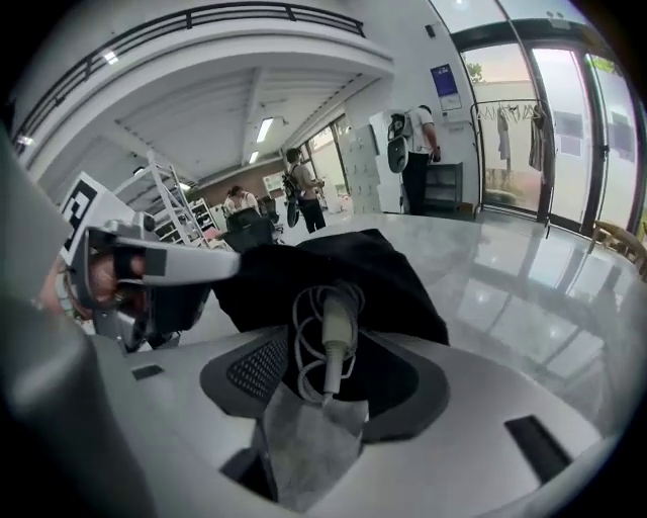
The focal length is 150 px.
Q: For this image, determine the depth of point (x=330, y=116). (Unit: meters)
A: 2.955 meters
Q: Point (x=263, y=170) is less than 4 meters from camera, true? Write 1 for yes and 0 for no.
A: 0
